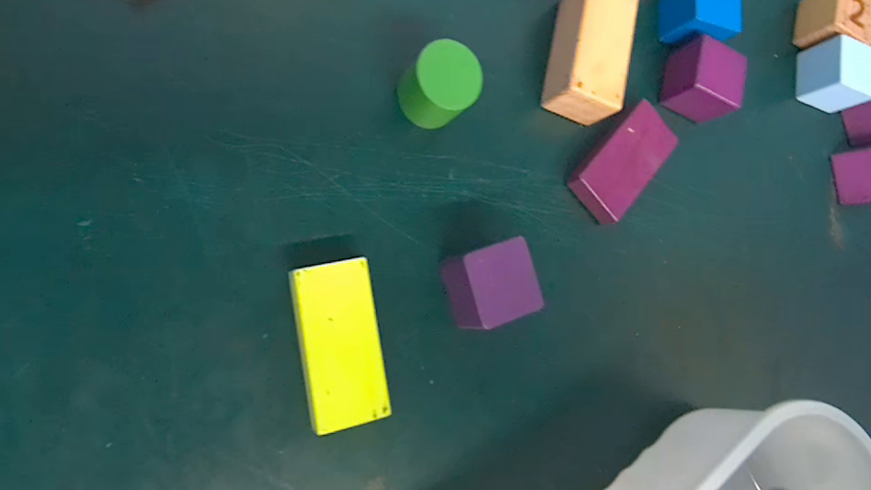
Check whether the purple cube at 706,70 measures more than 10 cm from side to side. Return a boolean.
false
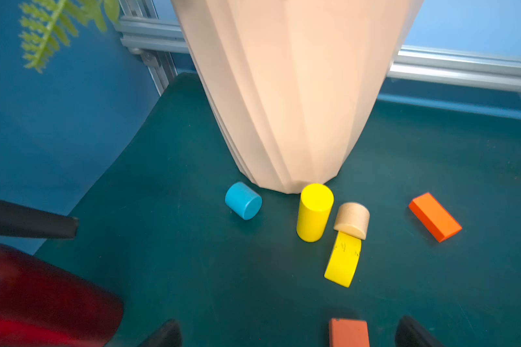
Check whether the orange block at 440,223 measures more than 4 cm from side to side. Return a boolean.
false
